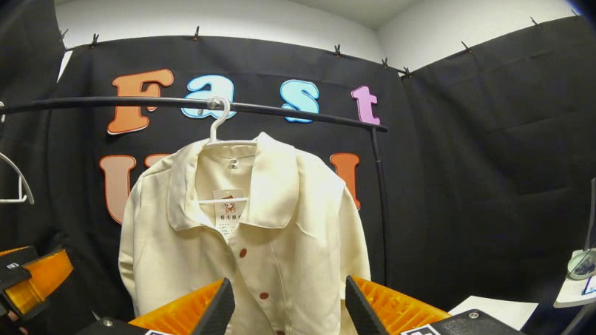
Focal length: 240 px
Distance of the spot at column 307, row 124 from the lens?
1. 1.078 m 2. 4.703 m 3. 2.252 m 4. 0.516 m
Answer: 1.
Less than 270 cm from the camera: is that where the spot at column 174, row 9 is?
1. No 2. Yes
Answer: 2.
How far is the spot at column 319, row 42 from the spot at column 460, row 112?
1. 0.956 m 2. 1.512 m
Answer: 2.
